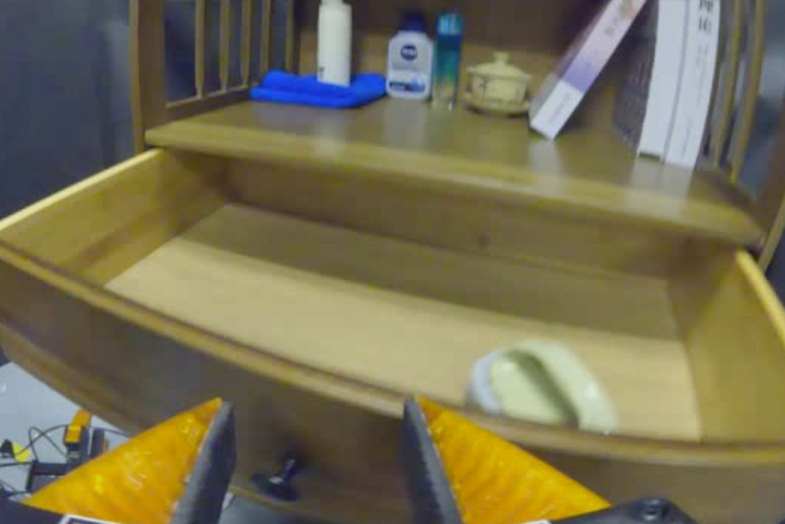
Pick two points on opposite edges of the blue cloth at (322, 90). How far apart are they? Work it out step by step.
Physical size: about 16.9 cm
Edges: (253, 88), (384, 92)
Size in the image = sqrt((384 - 253)^2 + (92 - 88)^2) = 131 px
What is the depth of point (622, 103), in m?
0.51
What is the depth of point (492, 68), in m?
0.55
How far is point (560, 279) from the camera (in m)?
0.42
